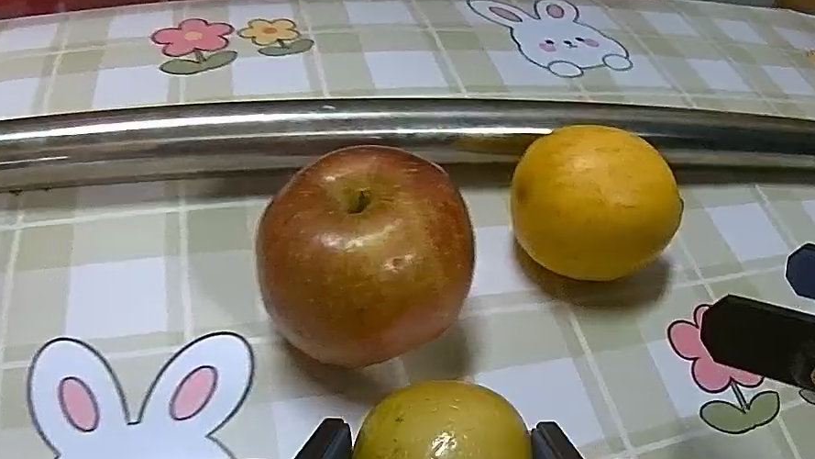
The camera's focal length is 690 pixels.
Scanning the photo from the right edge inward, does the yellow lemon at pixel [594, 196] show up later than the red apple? no
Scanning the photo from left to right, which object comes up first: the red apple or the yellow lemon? the red apple
